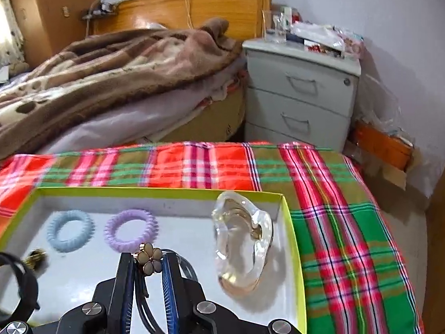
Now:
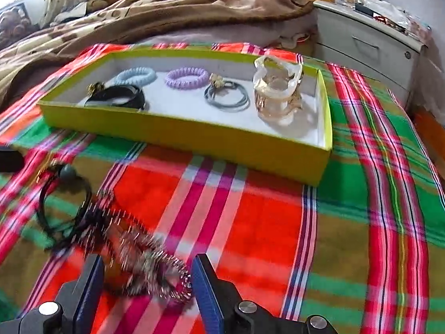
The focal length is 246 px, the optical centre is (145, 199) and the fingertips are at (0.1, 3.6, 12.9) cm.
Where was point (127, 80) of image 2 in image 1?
[62, 235]
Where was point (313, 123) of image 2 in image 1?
[279, 273]
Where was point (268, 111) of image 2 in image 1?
[233, 287]
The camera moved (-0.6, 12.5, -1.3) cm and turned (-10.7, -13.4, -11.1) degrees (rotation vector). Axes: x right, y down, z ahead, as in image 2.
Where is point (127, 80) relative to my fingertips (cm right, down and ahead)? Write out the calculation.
In image 1: (62, 235)
Lens distortion: too large to triangulate
Depth ~ 29.1 cm
Right of the camera ~ -2.4 cm
Down from the camera ~ -15.3 cm
From the fingertips = (right, down, depth) - fingertips = (-2.4, -15.3, 29.1) - (0.1, 3.6, 12.9) = (-2.5, -18.9, 16.2) cm
Between the fingers? no
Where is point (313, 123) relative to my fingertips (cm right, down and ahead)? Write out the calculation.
In image 1: (279, 273)
Lens distortion: too large to triangulate
Depth ~ 17.6 cm
Right of the camera ~ 15.1 cm
Down from the camera ~ -6.8 cm
From the fingertips = (right, down, depth) - fingertips = (15.1, -6.8, 17.6) - (0.1, 3.6, 12.9) = (15.0, -10.4, 4.7) cm
Between the fingers? no
